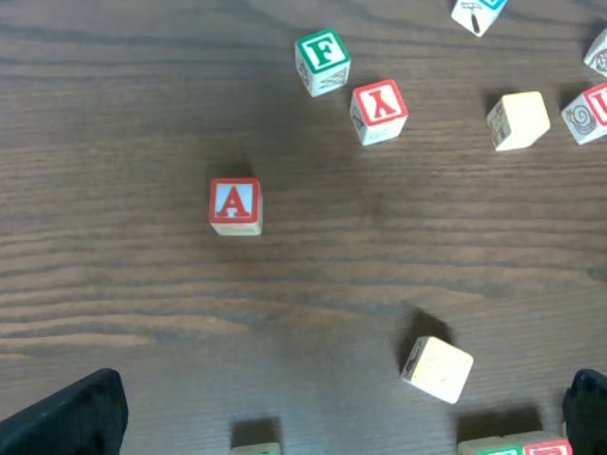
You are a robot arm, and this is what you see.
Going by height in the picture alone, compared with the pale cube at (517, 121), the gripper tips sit lower.
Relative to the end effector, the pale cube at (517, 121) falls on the right.
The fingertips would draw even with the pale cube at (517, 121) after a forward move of 24.8 centimeters.
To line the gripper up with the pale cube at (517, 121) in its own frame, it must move 0.4 centimeters up.
